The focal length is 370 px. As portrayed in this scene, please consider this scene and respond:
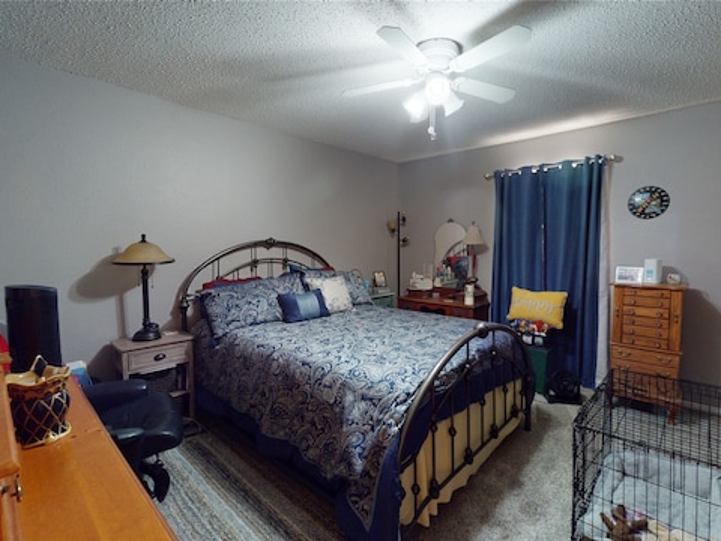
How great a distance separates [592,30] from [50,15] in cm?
265

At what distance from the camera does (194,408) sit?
2697 mm

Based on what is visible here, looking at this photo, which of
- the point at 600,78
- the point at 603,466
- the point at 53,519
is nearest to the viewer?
the point at 53,519

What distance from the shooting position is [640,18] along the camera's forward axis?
1.76m

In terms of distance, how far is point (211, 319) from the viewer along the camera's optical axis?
8.77ft

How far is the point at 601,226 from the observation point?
330 cm

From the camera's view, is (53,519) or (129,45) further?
(129,45)

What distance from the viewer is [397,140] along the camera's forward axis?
381 cm

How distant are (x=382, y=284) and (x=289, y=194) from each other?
1589 millimetres

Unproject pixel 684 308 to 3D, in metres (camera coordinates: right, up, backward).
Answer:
(2.57, -0.30, -2.95)

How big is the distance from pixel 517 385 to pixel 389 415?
145cm

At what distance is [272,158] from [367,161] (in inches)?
52.0

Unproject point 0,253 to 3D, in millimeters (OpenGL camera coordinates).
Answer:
(-2124, 103, -2212)

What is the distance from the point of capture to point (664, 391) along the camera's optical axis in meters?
2.76

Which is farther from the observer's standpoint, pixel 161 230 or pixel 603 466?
pixel 161 230

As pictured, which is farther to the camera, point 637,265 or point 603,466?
point 637,265

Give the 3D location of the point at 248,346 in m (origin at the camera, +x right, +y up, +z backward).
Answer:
(-0.71, -0.48, -2.36)

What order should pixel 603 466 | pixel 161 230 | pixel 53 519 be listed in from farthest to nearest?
pixel 161 230, pixel 603 466, pixel 53 519

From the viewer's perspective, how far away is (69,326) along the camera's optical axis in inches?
97.9

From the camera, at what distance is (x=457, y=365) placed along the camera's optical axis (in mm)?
1893

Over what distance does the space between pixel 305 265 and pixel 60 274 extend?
1.95 meters

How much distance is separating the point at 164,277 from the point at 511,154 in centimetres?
344

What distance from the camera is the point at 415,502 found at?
1645mm
